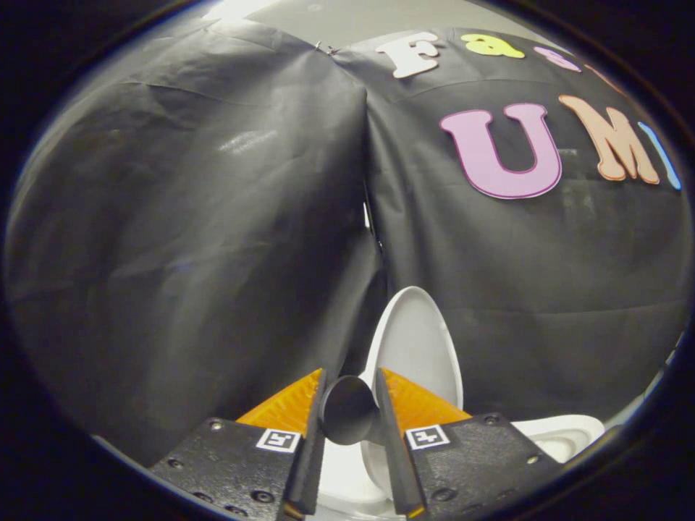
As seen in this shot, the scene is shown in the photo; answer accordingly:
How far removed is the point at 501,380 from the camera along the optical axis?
413 mm

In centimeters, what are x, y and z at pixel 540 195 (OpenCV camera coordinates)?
(41.7, -16.7, 35.6)

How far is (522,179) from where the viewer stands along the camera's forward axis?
14.77 inches

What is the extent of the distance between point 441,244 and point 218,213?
44.1cm

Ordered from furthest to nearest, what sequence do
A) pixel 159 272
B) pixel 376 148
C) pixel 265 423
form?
pixel 376 148 > pixel 159 272 > pixel 265 423

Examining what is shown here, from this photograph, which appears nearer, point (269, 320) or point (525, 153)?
point (269, 320)

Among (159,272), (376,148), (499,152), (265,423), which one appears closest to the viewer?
(265,423)

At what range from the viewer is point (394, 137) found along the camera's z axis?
540 mm

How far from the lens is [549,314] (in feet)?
1.161

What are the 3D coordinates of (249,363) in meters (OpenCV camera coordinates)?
(-0.130, 0.153, 0.256)

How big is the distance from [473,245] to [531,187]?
0.215m

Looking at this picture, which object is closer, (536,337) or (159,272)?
(159,272)

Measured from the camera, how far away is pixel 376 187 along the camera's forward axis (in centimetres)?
55.3

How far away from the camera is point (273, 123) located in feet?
1.193

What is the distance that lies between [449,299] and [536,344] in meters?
0.265

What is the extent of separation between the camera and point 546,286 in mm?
361

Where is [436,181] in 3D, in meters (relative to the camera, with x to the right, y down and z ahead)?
(0.205, -0.213, 0.490)

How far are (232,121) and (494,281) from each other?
2.128 ft

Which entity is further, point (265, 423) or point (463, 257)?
point (463, 257)

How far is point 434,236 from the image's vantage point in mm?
496

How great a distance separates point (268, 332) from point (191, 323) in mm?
105

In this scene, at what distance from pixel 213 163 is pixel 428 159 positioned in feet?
1.539

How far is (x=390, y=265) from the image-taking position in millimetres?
530
